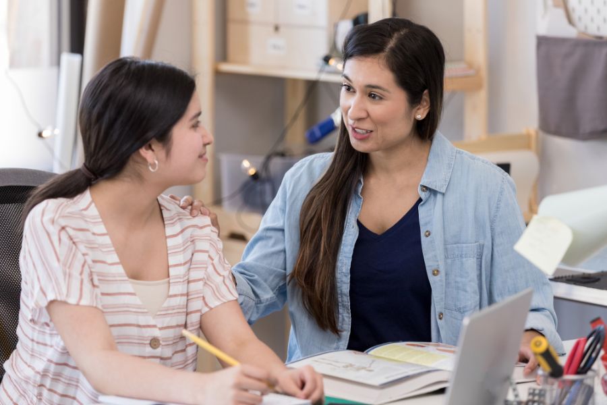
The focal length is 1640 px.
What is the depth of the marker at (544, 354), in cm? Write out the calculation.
Opposite edges: (535, 336), (557, 378)
Actual size across the line of sight ~ 7.0 cm
Size in the image = sqrt((557 - 535)**2 + (378 - 336)**2) = 47 px
Distance from the camera = focal length * actual size / size in the image = 1640 * 7.0 / 47 = 244.3 cm
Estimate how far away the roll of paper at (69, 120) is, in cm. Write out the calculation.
Opposite edges: (71, 53), (62, 172)
Actual size across the line of sight ~ 29.9 cm
Size in the image = sqrt((71 - 62)**2 + (172 - 53)**2) = 119 px
Distance from the camera = focal length * actual size / size in the image = 1640 * 29.9 / 119 = 412.1 cm
